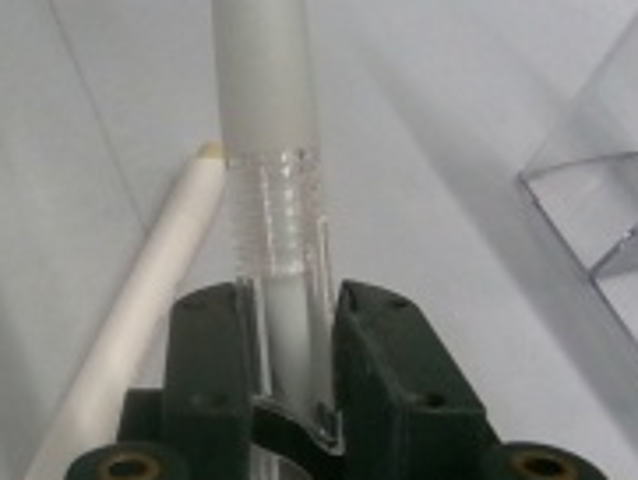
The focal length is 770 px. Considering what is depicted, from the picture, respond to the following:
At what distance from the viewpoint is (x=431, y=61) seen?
0.942ft

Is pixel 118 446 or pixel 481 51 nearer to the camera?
pixel 118 446

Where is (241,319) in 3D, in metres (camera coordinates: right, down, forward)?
(-0.010, 0.010, 0.098)

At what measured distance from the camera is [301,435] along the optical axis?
0.307 feet

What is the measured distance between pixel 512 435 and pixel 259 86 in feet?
0.441

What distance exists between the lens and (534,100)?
0.290 metres

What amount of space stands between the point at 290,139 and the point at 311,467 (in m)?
0.042

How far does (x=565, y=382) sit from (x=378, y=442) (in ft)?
0.490

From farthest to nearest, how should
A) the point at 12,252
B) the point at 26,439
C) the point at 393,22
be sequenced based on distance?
1. the point at 393,22
2. the point at 12,252
3. the point at 26,439

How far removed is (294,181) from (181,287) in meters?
0.104

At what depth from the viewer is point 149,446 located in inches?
2.77

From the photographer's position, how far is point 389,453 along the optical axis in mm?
77

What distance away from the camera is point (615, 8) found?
0.343 meters

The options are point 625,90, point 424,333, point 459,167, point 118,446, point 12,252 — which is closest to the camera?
point 118,446

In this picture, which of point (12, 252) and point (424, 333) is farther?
point (12, 252)

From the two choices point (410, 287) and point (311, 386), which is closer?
point (311, 386)

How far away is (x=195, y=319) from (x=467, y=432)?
3.7 cm

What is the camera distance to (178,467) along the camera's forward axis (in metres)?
0.068

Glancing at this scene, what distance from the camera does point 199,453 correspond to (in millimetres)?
73

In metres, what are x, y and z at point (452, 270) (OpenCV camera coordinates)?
(0.038, 0.009, 0.229)

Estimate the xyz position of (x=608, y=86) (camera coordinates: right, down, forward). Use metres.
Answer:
(0.077, -0.041, 0.224)

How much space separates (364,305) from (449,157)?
0.167m

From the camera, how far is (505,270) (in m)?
0.235
